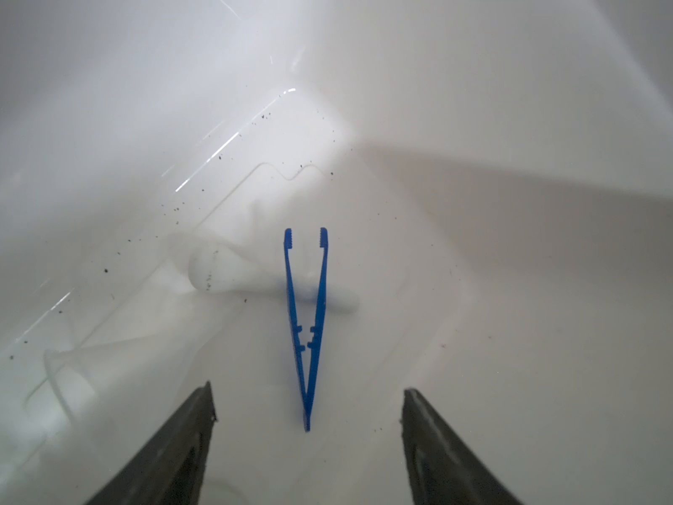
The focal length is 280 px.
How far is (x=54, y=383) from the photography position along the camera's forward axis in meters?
0.128

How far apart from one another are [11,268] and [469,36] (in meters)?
0.231

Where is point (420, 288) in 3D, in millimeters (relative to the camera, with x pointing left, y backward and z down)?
(-56, -202, 22)

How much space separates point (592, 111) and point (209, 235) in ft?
0.584

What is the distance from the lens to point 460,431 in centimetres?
18.1

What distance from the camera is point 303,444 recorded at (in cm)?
17.1

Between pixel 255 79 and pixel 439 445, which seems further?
pixel 255 79

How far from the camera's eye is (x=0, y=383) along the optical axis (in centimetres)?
12.1

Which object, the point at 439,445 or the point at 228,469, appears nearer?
the point at 439,445

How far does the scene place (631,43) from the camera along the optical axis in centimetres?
9.7

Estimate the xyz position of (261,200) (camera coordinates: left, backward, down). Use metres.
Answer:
(0.046, -0.166, -0.029)

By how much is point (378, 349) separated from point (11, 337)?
198 millimetres

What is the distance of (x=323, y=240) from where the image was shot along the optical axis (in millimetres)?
179

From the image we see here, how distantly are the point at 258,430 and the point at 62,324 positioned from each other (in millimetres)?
116

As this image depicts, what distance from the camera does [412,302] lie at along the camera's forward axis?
19.9 cm

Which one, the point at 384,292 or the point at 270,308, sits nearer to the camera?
the point at 270,308

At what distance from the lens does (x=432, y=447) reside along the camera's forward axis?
7.6cm
